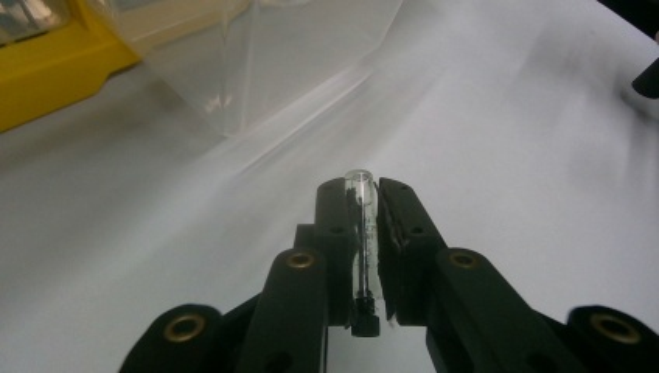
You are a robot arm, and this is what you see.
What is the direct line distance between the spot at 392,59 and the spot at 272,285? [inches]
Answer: 8.2 inches
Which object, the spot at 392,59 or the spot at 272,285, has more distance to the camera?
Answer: the spot at 392,59
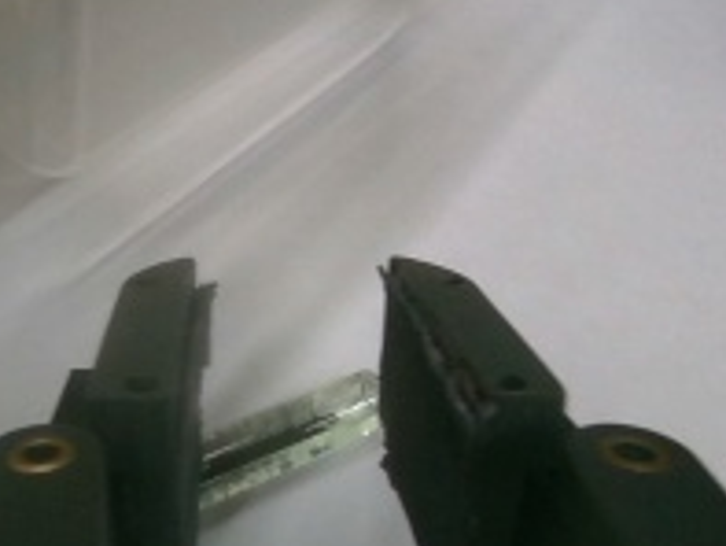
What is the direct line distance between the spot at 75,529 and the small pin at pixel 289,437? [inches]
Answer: 2.8 inches
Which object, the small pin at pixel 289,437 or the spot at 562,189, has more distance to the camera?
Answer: the spot at 562,189
